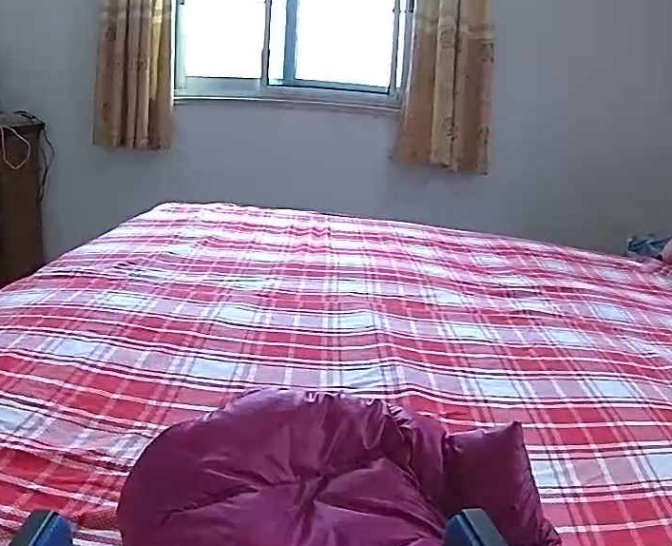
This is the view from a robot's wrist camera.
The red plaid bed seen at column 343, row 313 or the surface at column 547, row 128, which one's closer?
the red plaid bed seen at column 343, row 313
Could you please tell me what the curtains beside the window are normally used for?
Blocking light and giving privacy
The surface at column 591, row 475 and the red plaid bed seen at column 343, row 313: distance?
0.42 metres
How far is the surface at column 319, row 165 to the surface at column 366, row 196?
0.22 metres
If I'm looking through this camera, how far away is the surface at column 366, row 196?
2.35 metres
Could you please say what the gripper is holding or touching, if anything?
It isn't clearly holding anything, though a puffy, shiny maroon item lies between its two tips.
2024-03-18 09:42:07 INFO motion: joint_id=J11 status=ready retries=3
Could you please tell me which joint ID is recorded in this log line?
J11
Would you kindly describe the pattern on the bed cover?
The bed cover has a red, pink and white plaid pattern.
